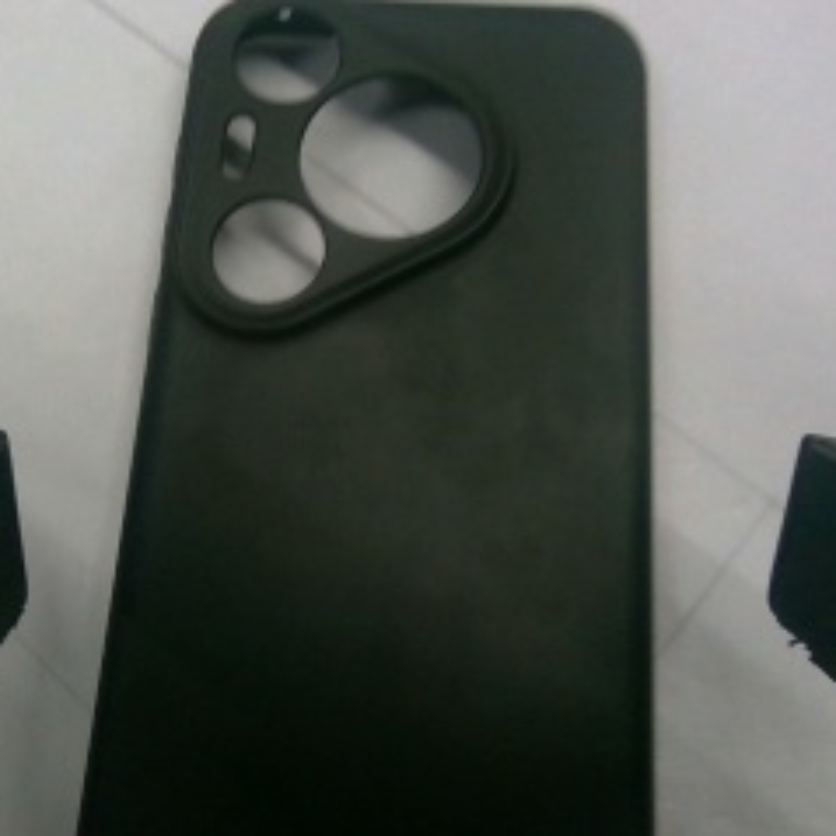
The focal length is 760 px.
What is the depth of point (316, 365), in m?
0.118
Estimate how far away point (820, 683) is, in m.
0.110
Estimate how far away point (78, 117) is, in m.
0.140
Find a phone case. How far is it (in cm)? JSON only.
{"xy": [390, 526], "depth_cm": 11.3}
